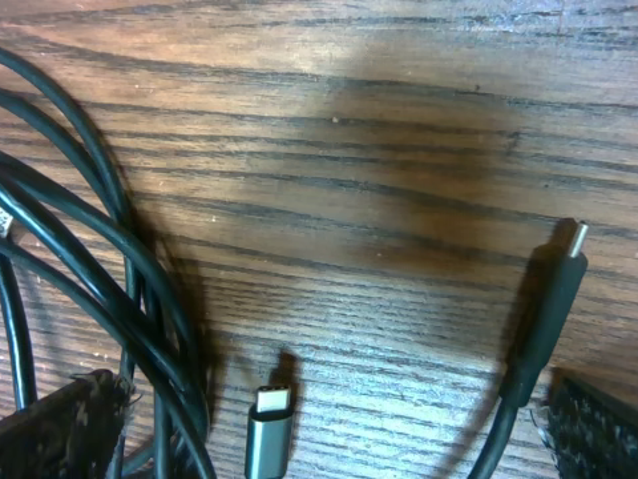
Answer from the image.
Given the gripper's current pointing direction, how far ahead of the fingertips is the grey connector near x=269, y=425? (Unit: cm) Estimated 0.7 centimeters.
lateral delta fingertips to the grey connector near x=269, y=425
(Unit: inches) Around 0.7 inches left.
